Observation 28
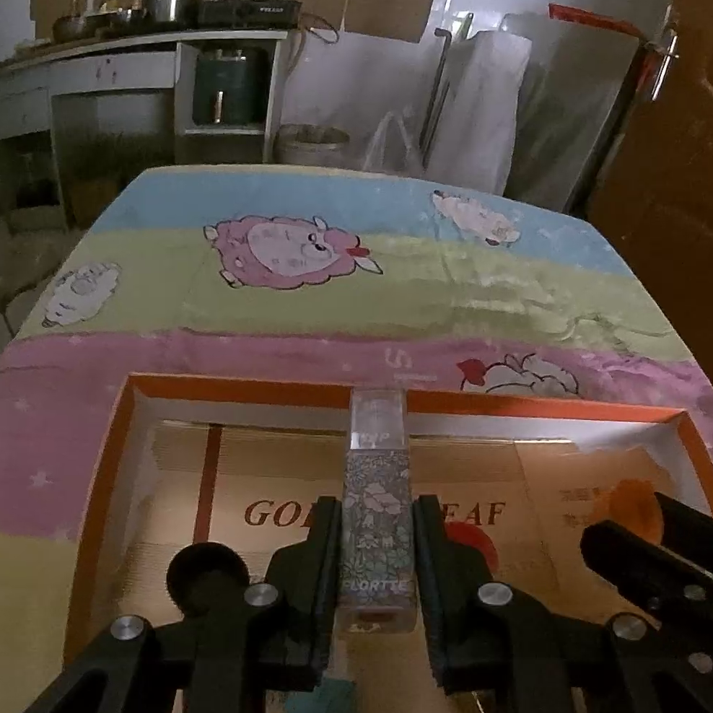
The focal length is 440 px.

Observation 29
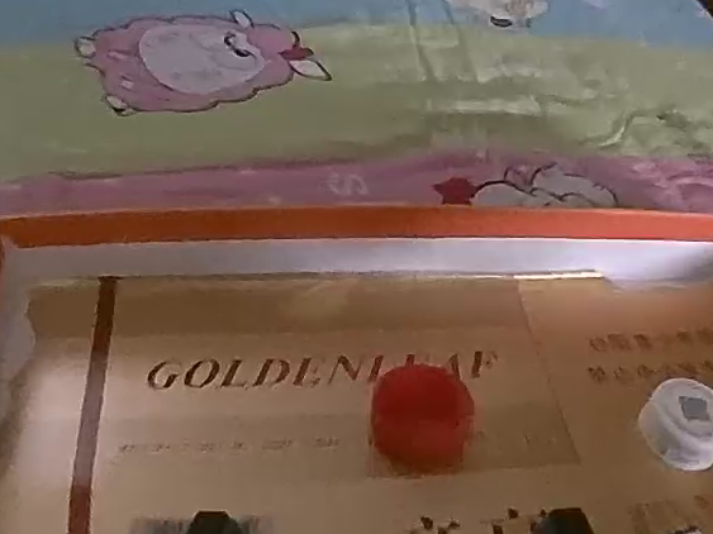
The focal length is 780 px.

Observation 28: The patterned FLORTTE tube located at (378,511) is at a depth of 11 cm.
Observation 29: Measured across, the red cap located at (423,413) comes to 3 cm.
